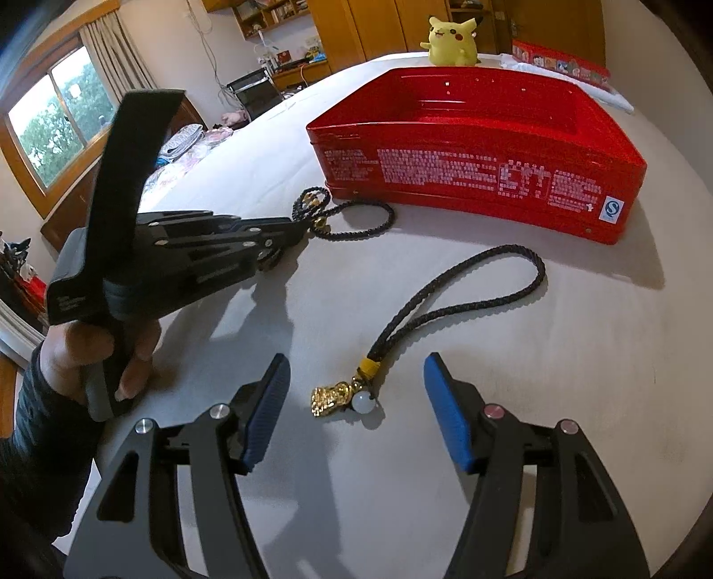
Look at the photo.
Give the depth of the spot at pixel (288, 437) relative to the camera. Roughly is fine.

12 cm

Looking at this photo, what's the depth of the spot at pixel (490, 87)? Roughly is fine.

24 cm

Taking 7.3 cm as the threshold, is the spot at pixel (359, 136) beyond it from the camera? Answer yes or no.

yes

What is the distance between the camera and the spot at pixel (525, 238)? Roughly is fine.

15 cm

